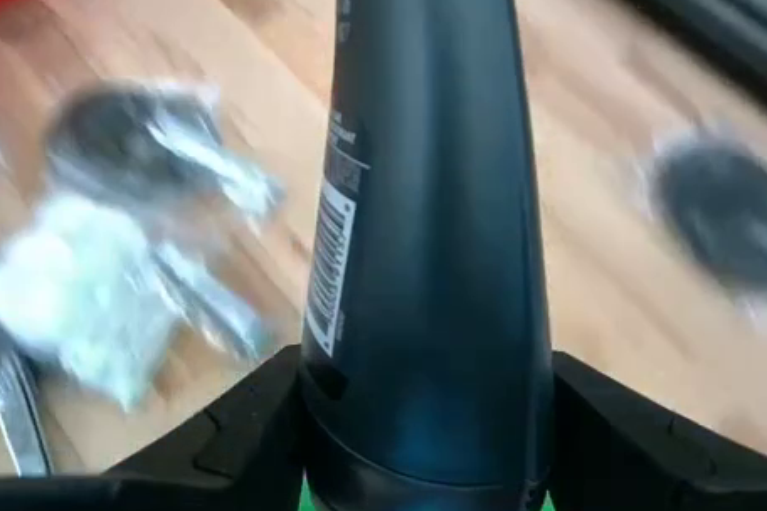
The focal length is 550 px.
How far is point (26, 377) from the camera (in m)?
0.256
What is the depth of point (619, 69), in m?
0.367
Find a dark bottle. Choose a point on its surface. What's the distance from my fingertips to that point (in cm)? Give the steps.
Where the fingertips would meet: at (421, 366), depth ≈ 10.9 cm
Dark bottle: at (426, 352), depth ≈ 6.8 cm
Forward = object depth - fingertip depth = 6.8 - 10.9 = -4.1 cm
Right of the fingertips ≈ -0.3 cm
Down from the fingertips ≈ -0.9 cm
Distance = √(forward² + right² + down²) = √((-4.1)² + (-0.3)² + (-0.9)²) = 4.2 cm
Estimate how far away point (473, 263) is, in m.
0.065
